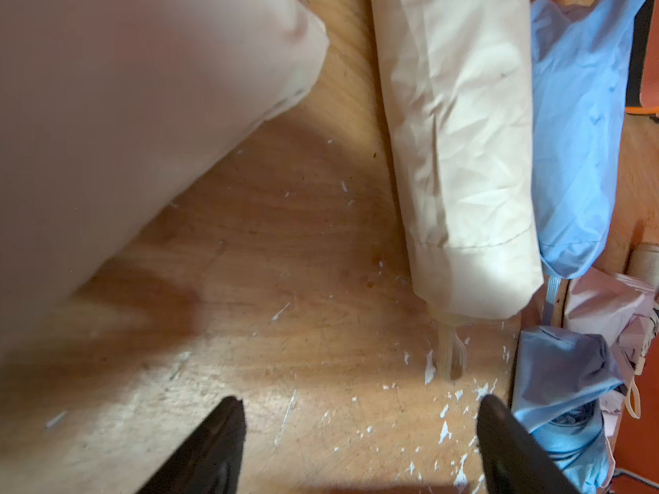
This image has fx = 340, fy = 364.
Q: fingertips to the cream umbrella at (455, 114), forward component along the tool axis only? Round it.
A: 5 cm.
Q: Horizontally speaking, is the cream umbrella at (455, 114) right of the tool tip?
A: Yes.
